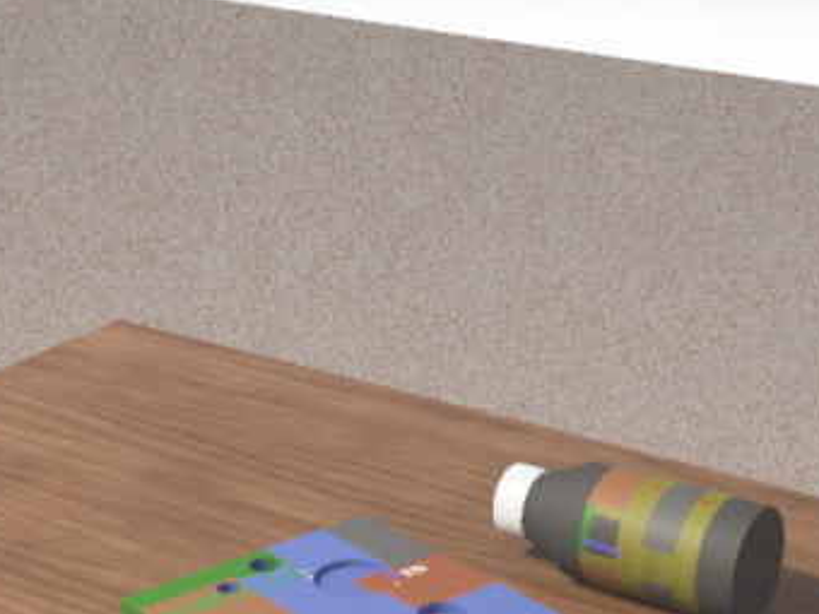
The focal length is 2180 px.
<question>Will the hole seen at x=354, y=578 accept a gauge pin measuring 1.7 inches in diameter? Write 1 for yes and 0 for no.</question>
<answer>0</answer>
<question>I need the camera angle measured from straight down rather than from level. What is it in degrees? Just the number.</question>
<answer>71</answer>
